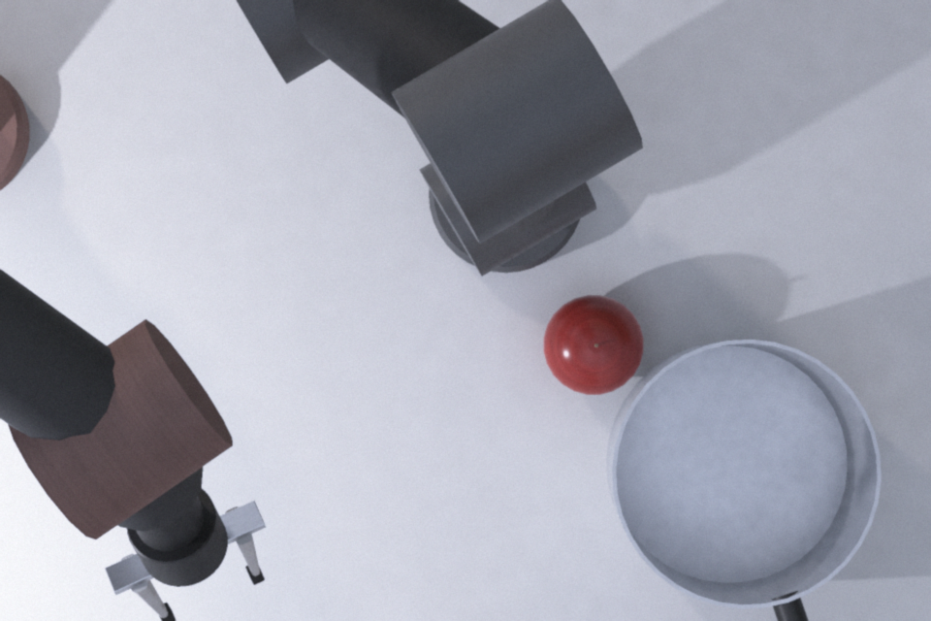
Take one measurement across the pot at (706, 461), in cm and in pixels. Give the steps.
Physical size: about 20.5 cm
Edges: (610, 433), (874, 512)
Size in the image = sqrt((874 - 610)^2 + (512 - 433)^2) = 276 px
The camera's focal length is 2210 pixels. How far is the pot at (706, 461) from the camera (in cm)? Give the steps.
Distance = focal length * physical size / size in the image = 2210 * 20.5 / 276 = 164.1 cm
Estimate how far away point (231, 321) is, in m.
1.76
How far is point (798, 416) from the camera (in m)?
1.75
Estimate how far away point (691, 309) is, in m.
1.76
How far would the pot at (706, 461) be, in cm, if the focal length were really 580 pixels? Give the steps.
Distance = focal length * physical size / size in the image = 580 * 20.5 / 276 = 43.1 cm
